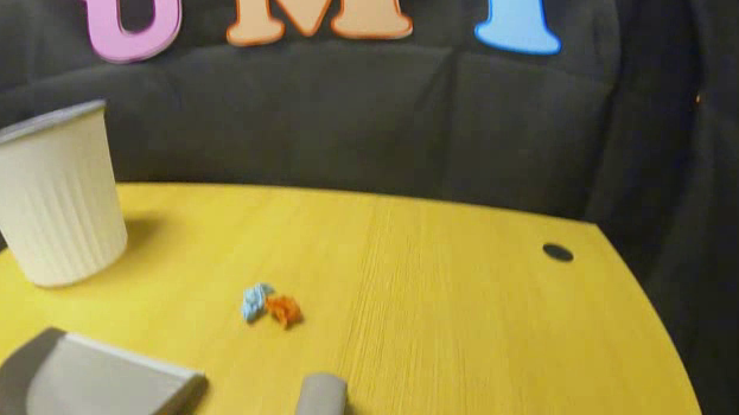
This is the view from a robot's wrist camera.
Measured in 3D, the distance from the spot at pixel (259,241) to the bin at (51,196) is 26.4 cm.
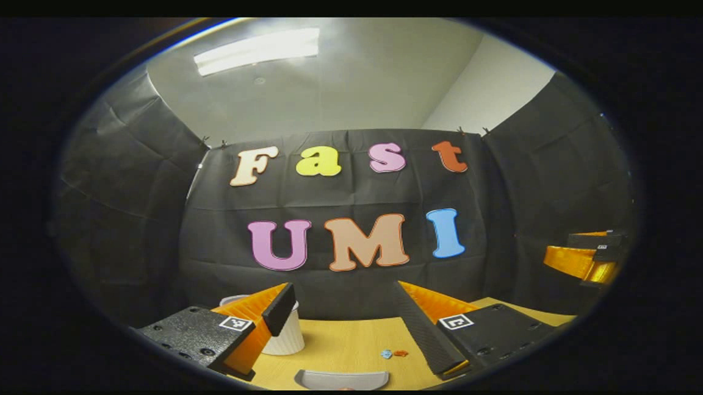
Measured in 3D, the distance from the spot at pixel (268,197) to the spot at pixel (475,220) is 94.8 cm.
